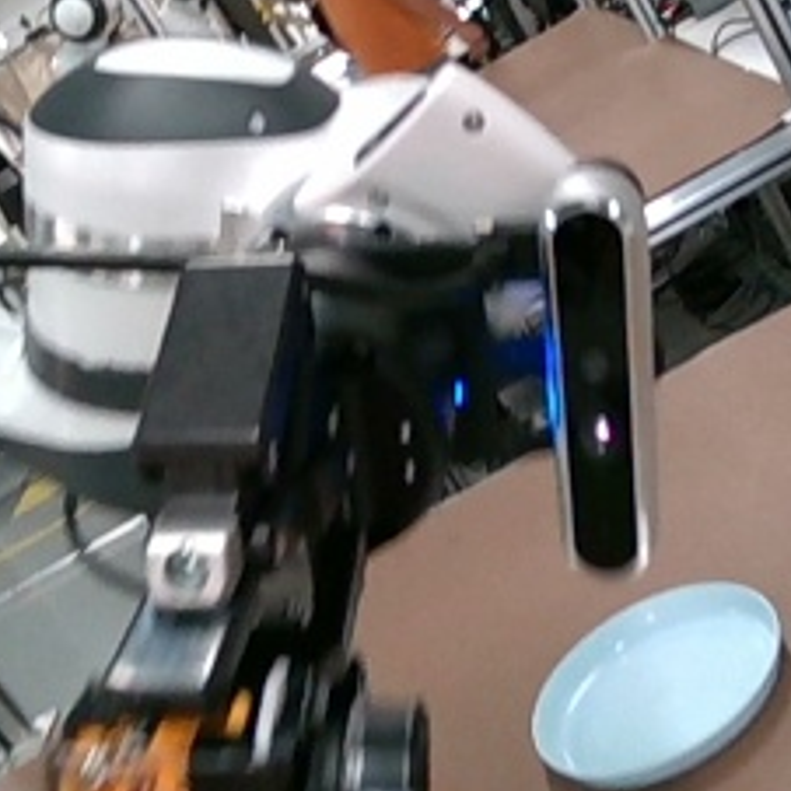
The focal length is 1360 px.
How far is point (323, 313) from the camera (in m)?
0.379
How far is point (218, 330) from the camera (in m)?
0.358
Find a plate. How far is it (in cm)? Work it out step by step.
Location: (666, 680)
Endpoints: (548, 761), (773, 612)
Size in the image = √((773 - 548)² + (761 - 612)²) = 270 px
True size ≈ 18.0 cm
Depth = focal length · true size / size in the image = 1360 · 18.0 / 270 = 90.7 cm
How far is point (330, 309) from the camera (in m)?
0.379
